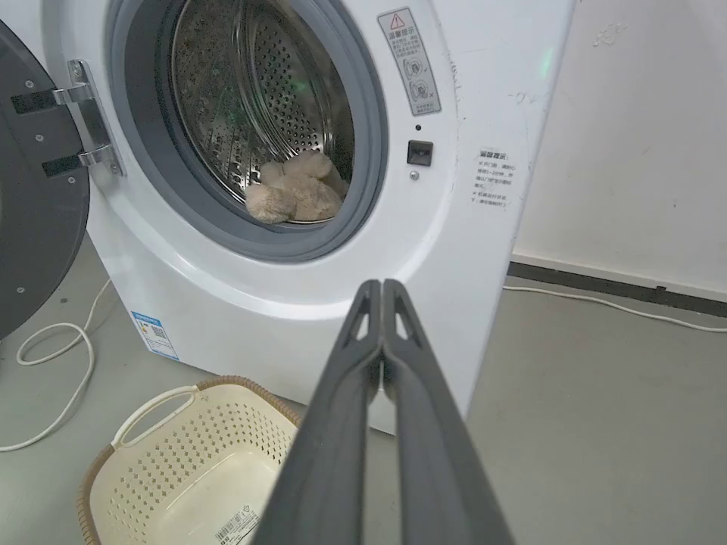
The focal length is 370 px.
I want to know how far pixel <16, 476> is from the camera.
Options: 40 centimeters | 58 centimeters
58 centimeters
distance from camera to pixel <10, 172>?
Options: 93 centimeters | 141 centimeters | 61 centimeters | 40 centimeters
40 centimeters
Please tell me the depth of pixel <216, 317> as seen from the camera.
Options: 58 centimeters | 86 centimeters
58 centimeters
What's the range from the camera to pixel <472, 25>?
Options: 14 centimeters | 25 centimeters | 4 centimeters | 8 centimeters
25 centimeters
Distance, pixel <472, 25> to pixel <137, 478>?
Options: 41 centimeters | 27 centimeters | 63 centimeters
63 centimeters
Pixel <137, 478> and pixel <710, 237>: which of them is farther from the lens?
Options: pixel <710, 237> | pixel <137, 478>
pixel <710, 237>
